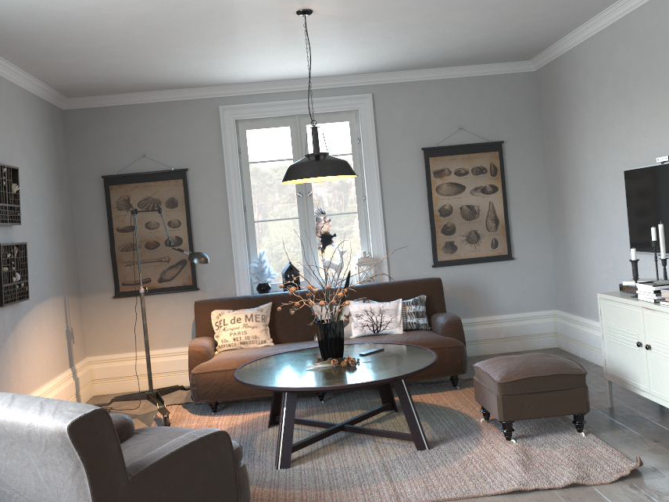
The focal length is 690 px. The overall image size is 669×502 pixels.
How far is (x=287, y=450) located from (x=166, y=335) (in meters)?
2.79

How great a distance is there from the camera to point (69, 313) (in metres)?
6.01

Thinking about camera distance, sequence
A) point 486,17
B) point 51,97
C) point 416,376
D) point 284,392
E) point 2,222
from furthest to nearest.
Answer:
point 51,97, point 416,376, point 486,17, point 2,222, point 284,392

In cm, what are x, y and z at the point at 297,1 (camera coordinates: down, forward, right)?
(-151, 415, -22)

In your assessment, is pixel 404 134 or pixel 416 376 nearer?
pixel 416 376

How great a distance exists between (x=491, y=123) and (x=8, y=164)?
4241 mm

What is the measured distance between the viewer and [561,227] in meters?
6.42

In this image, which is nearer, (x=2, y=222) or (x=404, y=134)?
(x=2, y=222)

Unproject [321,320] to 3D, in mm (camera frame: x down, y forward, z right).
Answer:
(452, 4504, -84)

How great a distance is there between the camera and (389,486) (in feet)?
11.7

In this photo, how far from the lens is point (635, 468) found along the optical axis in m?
3.47

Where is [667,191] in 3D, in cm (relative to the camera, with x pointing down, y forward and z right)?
(-39, 455, 217)

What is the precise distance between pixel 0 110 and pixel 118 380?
8.89ft

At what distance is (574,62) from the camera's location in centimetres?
578

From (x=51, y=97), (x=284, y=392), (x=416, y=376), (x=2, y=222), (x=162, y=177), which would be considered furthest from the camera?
(x=162, y=177)

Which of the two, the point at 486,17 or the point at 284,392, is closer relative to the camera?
the point at 284,392

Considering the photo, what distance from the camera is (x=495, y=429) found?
4335 mm

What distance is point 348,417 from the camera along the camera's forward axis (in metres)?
4.91

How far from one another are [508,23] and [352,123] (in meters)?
1.87

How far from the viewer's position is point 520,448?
3.94 metres

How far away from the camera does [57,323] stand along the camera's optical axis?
224 inches

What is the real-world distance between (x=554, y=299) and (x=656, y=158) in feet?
7.74

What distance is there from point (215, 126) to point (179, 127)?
0.33m
